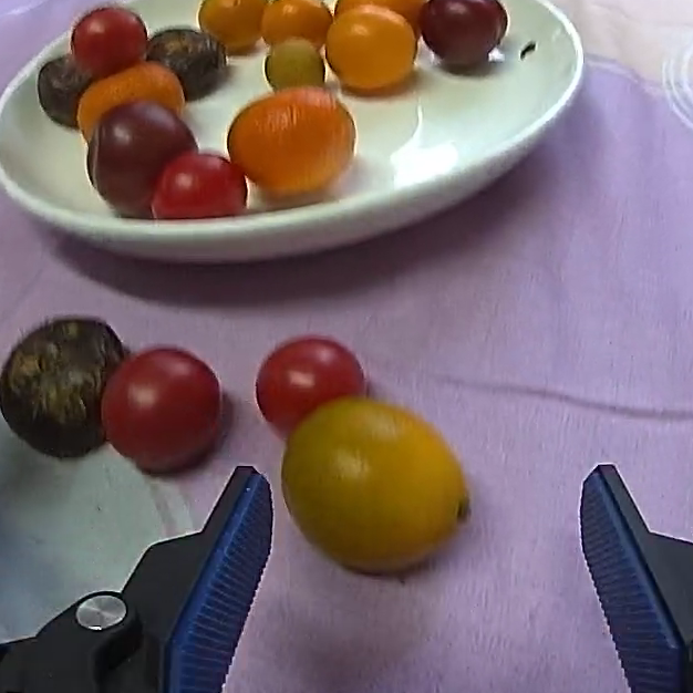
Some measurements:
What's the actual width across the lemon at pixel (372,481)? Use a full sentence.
The real width of the lemon at pixel (372,481) is roughly 40 mm.
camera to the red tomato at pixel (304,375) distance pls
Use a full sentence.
The camera sees the red tomato at pixel (304,375) at a depth of 165 mm.
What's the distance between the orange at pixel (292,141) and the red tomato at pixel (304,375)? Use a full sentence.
The distance separating the orange at pixel (292,141) and the red tomato at pixel (304,375) is roughly 81 mm.
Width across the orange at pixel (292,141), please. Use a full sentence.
The breadth of the orange at pixel (292,141) is about 38 mm.
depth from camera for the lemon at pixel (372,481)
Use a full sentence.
The camera sees the lemon at pixel (372,481) at a depth of 136 mm.
